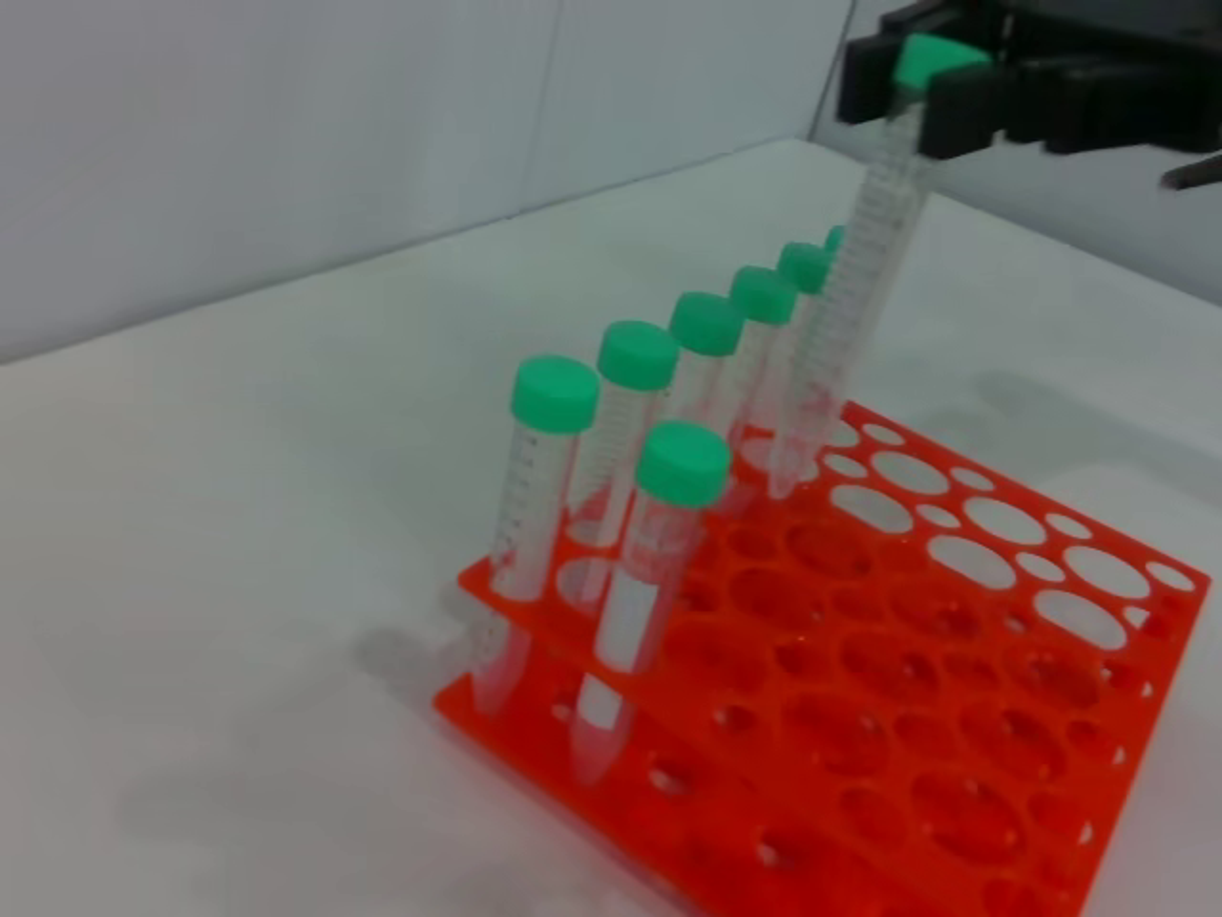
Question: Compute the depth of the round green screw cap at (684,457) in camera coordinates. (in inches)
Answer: The round green screw cap at (684,457) sits 10.0 in from the camera.

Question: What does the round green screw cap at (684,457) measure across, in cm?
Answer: The breadth of the round green screw cap at (684,457) is about 1.9 cm.

